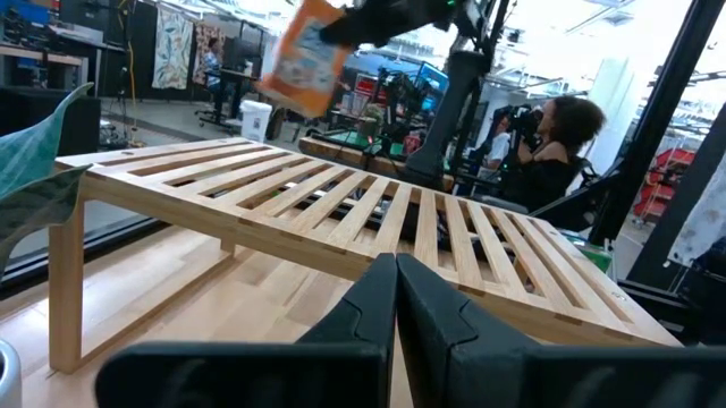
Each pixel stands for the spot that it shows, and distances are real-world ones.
Going straight from the point at (x=465, y=62) to the point at (x=302, y=323) covers 593mm.
Between the point at (x=457, y=303) and the point at (x=243, y=253), the nearer to the camera turns out to be the point at (x=457, y=303).
The distance between the lens and the point at (x=302, y=323) is 410mm.
Of the point at (x=315, y=316) and the point at (x=465, y=62), the one sitting further away is the point at (x=465, y=62).
The camera is separated from the point at (x=395, y=194) by 363mm.
The distance between the lens and the point at (x=381, y=137) is 2050mm.
